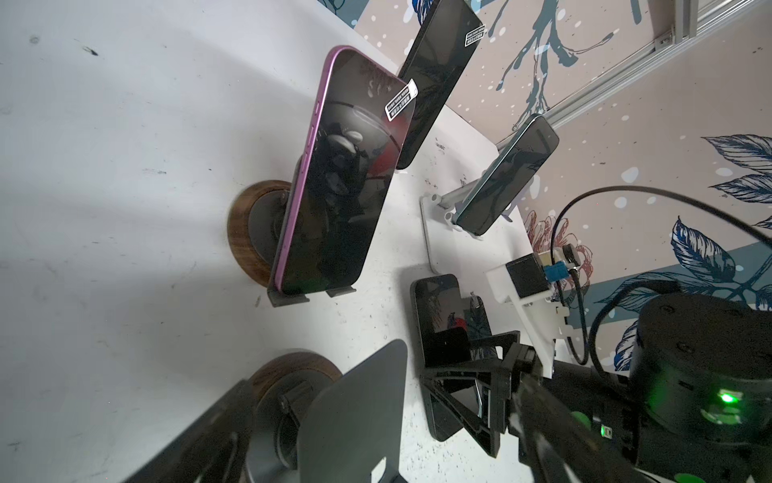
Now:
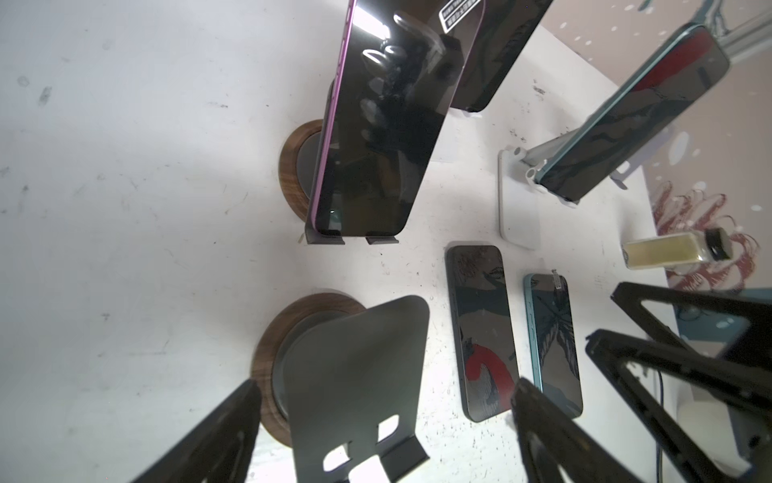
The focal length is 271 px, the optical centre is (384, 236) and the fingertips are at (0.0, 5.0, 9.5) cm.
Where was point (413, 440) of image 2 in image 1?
[399, 478]
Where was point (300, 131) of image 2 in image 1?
[248, 193]
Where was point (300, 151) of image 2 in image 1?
[250, 213]
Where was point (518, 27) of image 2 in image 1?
[428, 106]
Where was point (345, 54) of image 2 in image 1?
[314, 138]
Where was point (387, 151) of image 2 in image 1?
[347, 214]
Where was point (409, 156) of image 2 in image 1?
[366, 218]
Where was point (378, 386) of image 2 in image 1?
[371, 431]
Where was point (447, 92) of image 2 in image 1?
[392, 163]
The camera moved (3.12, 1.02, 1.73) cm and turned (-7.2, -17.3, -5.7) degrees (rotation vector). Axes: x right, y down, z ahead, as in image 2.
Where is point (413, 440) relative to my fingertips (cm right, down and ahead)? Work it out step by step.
Same point in image 1: (399, 478)
Lens distortion: small
Without the rotation = (399, 478) rotated by (7.2, 17.3, 5.7) degrees = (457, 436)
Disparity in x = 457 - 413 = 44 px
Pixels from centre = 457 - 384 = 73 px
Depth = (focal length * move right - pixels from centre * move ahead) / disparity = (271 * 3.12 - 73 * 1.73) / 44 = (845.52 - 126.29) / 44 = 719.23 / 44 = 16.3 cm
Right of the camera ≈ 1.8 cm
Down from the camera ≈ 11.5 cm
From the fingertips = (right, down, depth) - fingertips = (1.8, 11.5, 16.3) - (0.0, 5.0, 9.5) = (1.8, 6.5, 6.8) cm
Between the fingers? no
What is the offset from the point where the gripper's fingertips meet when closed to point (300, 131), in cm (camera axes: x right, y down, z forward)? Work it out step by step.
Same point in image 1: (248, 193)
Lens distortion: small
Without the rotation = (248, 193) rotated by (7.2, 17.3, 5.7) degrees = (343, 154)
Disparity in x = 343 - 300 = 43 px
Pixels from centre = 343 - 384 = -41 px
Depth = (focal length * move right - pixels from centre * move ahead) / disparity = (271 * 3.12 - (-41) * 1.73) / 43 = (845.52 - (-70.93)) / 43 = 916.45 / 43 = 21.3 cm
Right of the camera ≈ -6.5 cm
Down from the camera ≈ -7.7 cm
From the fingertips = (right, down, depth) - fingertips = (-6.5, -7.7, 21.3) - (0.0, 5.0, 9.5) = (-6.5, -12.7, 11.8) cm
Between the fingers? no
